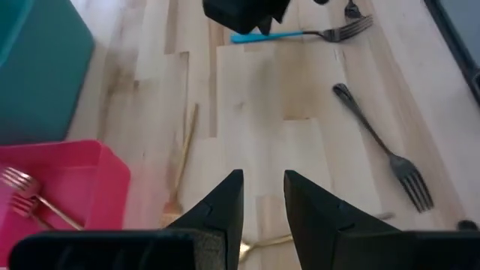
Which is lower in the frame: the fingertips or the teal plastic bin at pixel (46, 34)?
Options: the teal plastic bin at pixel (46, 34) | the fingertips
the fingertips

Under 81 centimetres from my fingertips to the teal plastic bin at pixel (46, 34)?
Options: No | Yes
Yes

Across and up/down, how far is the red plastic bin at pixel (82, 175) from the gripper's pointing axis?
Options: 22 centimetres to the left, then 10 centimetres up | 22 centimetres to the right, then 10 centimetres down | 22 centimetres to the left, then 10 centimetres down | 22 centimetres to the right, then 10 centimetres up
22 centimetres to the left, then 10 centimetres down

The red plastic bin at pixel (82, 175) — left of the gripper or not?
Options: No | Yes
Yes

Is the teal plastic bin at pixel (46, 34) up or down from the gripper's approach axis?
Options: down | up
up

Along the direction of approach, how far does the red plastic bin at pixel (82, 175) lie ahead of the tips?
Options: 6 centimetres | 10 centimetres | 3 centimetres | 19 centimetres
19 centimetres

